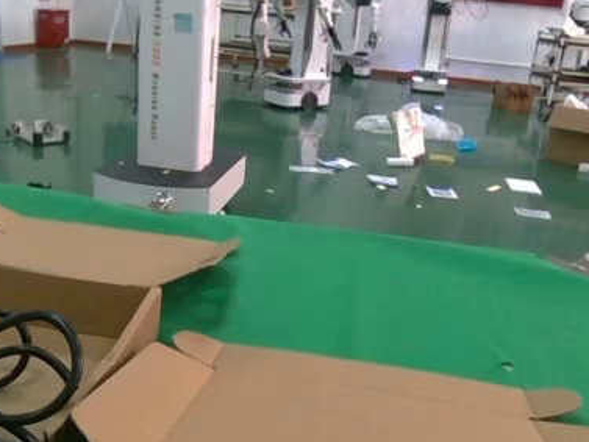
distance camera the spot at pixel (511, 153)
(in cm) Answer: 469.2 cm
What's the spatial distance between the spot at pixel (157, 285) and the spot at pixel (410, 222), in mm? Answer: 2718 mm
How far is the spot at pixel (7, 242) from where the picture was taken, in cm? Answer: 61.7 cm
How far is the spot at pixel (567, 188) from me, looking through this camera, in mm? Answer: 3963 mm
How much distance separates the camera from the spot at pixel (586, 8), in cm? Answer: 607.6 cm
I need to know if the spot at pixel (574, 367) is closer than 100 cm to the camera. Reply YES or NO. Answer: YES
